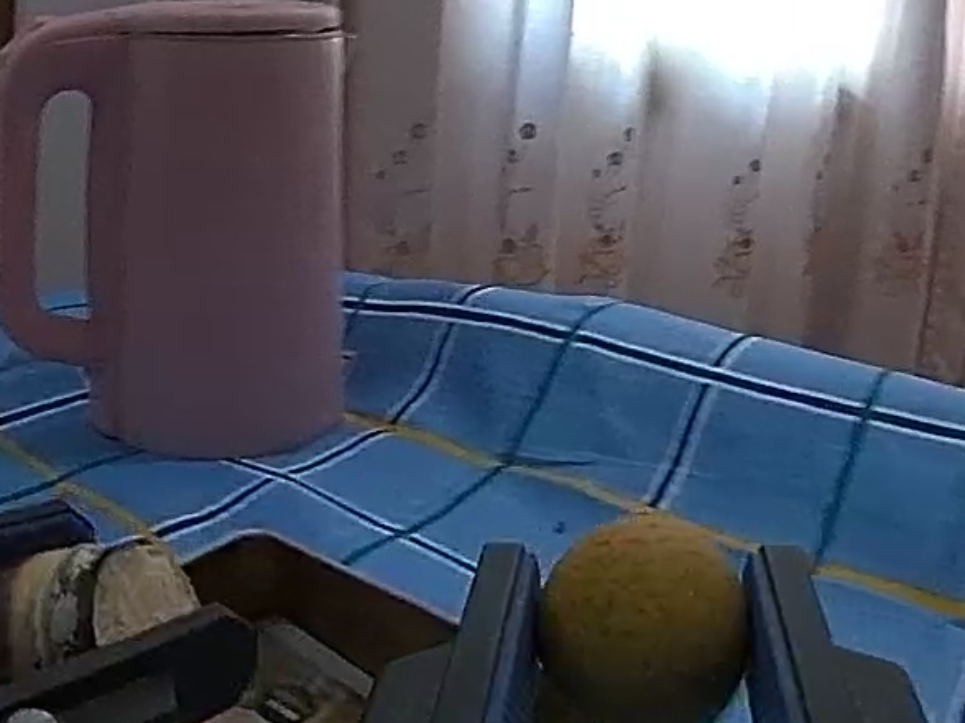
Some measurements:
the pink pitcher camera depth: 18 inches
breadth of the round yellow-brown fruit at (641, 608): 1 inch
